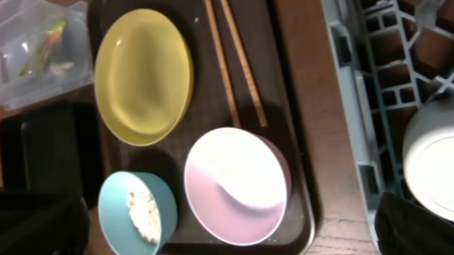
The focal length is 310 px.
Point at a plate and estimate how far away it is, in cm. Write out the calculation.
Position in the image: (144, 66)
Opposite edges: (143, 9), (143, 145)
Span in pixels = 145 - 9 = 136 px
Physical span ≈ 18.4 cm
Distance from the camera = focal length * physical span / span in pixels = 310 * 18.4 / 136 = 41.9 cm
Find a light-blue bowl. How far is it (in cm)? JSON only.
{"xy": [131, 247], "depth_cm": 41.9}
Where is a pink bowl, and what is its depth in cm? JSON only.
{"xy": [238, 180], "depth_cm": 35.2}
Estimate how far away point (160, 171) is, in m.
0.423
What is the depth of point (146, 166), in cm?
43.8
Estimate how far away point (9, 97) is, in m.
0.552
